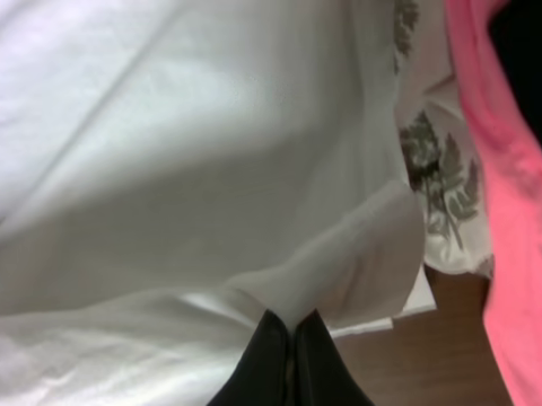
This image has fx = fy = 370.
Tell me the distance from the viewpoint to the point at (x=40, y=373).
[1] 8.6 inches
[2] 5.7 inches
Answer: [1] 8.6 inches
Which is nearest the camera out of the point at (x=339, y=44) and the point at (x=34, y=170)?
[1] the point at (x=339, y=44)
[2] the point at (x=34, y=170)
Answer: [1] the point at (x=339, y=44)
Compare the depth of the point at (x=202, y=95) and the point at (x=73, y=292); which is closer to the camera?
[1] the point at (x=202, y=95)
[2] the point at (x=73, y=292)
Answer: [1] the point at (x=202, y=95)
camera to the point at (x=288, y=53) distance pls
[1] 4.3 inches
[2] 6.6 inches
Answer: [2] 6.6 inches
